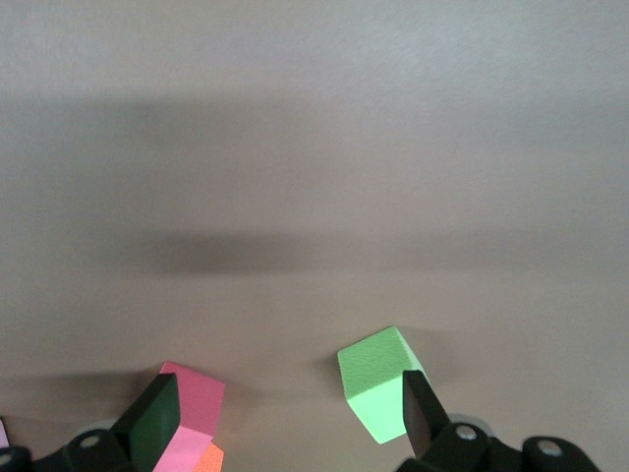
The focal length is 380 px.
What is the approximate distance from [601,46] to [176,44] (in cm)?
28.9

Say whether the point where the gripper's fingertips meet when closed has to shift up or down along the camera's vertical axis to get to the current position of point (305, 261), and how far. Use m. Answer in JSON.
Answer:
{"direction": "up", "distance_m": 0.041}

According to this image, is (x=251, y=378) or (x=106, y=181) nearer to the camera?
(x=106, y=181)

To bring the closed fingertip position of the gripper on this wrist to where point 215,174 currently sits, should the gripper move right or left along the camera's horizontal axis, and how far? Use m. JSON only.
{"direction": "left", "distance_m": 0.064}

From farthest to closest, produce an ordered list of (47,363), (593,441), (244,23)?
(593,441) → (47,363) → (244,23)

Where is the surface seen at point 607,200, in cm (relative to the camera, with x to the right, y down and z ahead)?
(23.5, -3.0, 30.5)

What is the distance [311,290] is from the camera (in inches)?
12.69

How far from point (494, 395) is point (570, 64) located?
0.304 m

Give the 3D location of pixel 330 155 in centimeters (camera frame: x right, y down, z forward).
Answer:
(1.0, -6.0, 27.9)

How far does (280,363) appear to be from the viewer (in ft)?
1.150

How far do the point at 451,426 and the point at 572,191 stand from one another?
26.8 centimetres

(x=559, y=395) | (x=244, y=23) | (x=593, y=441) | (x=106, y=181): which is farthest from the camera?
(x=593, y=441)

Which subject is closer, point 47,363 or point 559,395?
point 47,363

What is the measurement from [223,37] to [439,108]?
155 millimetres

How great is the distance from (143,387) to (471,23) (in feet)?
1.316

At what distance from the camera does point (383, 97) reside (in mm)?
266

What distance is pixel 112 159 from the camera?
272 mm

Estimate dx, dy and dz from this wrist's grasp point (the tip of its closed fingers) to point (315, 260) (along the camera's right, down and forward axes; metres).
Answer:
(0.010, -0.041, 0.148)

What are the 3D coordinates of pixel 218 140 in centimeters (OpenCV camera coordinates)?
(-7.0, -6.9, 27.1)

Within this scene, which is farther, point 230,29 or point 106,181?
point 106,181

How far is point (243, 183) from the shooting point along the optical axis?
28.4cm

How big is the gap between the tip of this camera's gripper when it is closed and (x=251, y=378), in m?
0.211

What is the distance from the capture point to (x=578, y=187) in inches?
11.77

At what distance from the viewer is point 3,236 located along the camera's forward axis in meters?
0.289

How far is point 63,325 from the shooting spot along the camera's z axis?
323mm

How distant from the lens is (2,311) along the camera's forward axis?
314 mm

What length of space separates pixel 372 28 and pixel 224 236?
18.3 cm
